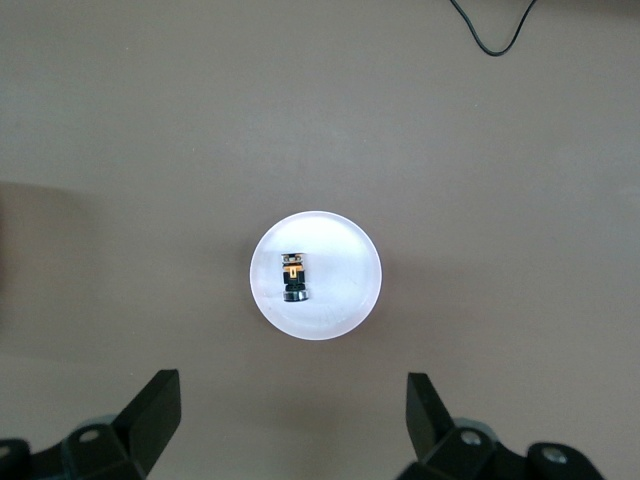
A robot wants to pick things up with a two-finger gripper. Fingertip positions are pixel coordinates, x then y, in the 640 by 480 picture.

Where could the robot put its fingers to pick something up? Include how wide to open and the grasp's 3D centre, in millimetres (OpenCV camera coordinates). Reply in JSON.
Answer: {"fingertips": [[328, 350], [331, 305]], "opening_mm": 68, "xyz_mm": [11, 126, 564]}

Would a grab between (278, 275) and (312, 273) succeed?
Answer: Yes

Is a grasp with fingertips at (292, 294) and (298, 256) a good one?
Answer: No

